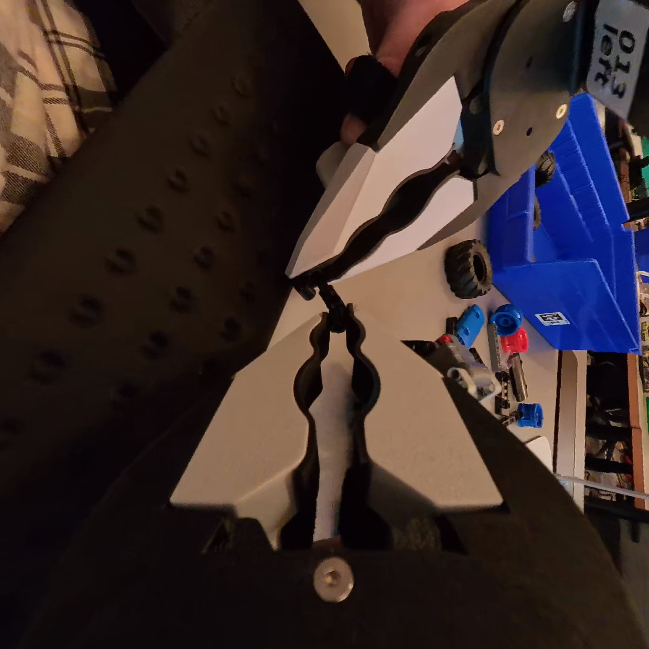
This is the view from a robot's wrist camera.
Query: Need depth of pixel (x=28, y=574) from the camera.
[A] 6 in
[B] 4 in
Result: B
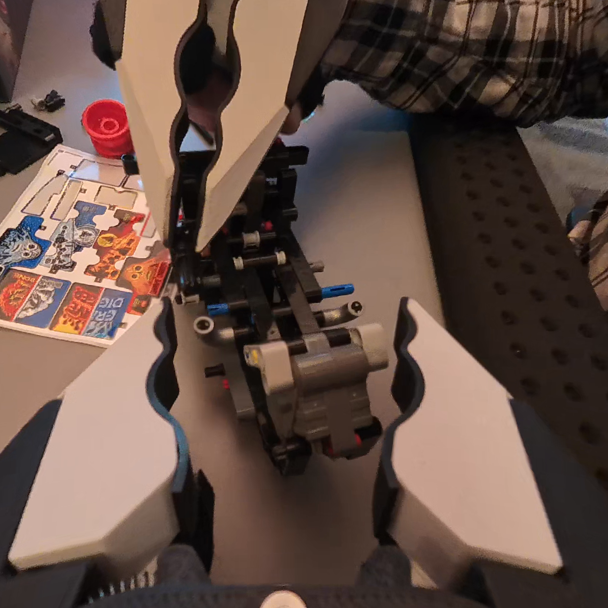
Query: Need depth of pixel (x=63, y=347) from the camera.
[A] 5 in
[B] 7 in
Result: B
